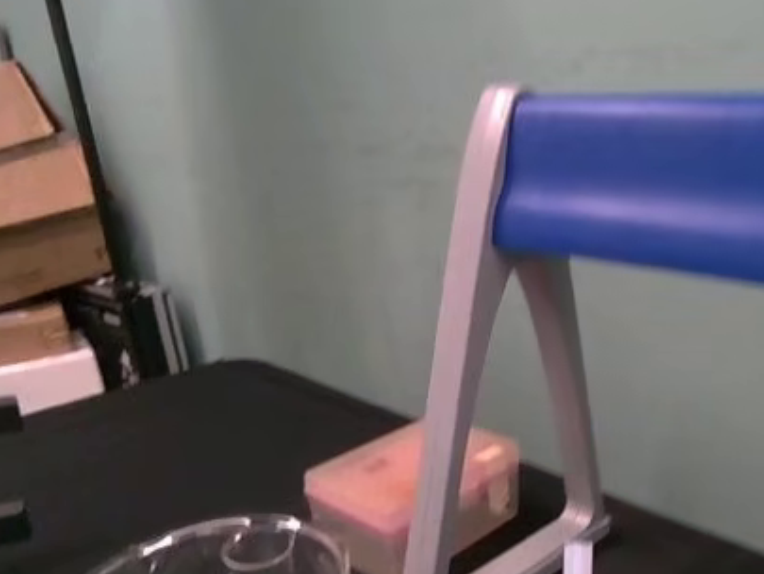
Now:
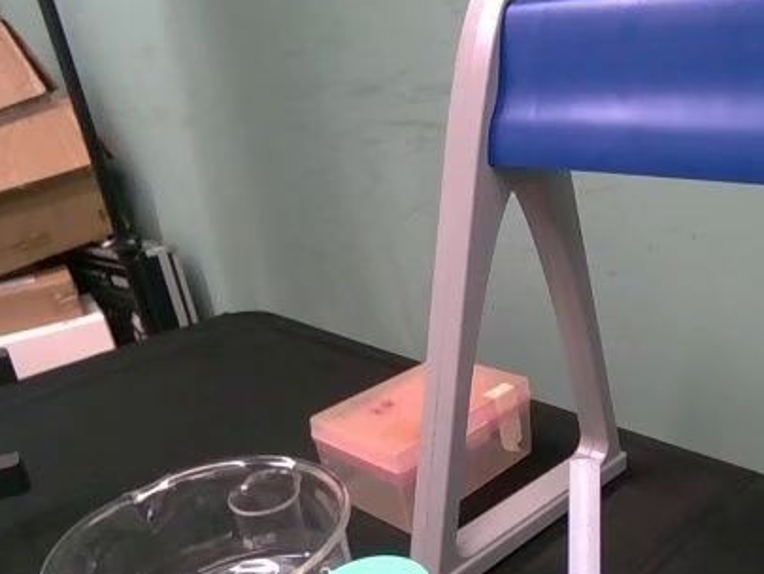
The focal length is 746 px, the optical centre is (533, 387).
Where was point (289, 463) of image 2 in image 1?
[295, 524]
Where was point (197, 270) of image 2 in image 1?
[189, 312]
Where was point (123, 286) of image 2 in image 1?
[115, 323]
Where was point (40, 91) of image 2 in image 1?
[48, 132]
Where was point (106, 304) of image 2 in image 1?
[96, 341]
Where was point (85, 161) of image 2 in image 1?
[88, 200]
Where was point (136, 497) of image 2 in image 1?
[142, 551]
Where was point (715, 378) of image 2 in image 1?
[698, 445]
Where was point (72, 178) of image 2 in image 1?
[73, 216]
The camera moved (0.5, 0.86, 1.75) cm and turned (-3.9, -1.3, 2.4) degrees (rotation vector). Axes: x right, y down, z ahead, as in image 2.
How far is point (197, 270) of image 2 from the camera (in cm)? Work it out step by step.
Same point in image 1: (189, 312)
Lens distortion: small
Corrected for the turn = (189, 312) rotated by (3.9, 1.3, -2.4) degrees = (203, 275)
Parallax in x = 203 − 197 = 6 px, too small to triangulate
Depth ≈ 165.3 cm
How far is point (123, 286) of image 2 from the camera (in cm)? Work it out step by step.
Same point in image 1: (115, 323)
Lens distortion: small
Corrected for the turn = (115, 323) rotated by (3.9, 1.3, -2.4) degrees = (131, 290)
Parallax in x = 131 − 123 = 8 px, too small to triangulate
Depth ≈ 162.0 cm
